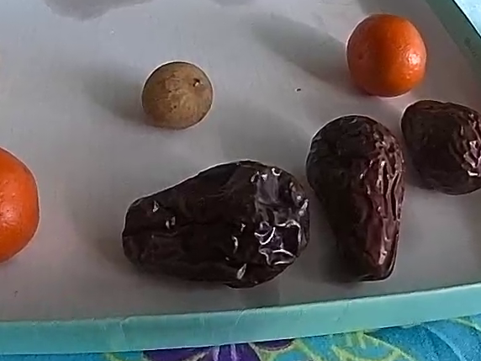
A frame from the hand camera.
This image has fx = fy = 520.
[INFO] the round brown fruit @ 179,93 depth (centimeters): 18
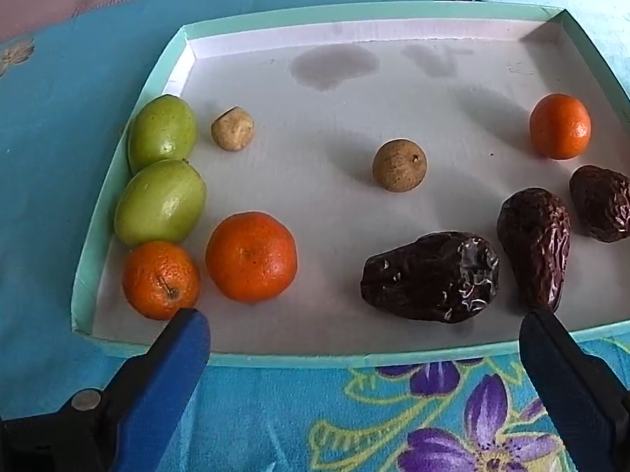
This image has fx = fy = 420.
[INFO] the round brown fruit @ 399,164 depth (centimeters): 19
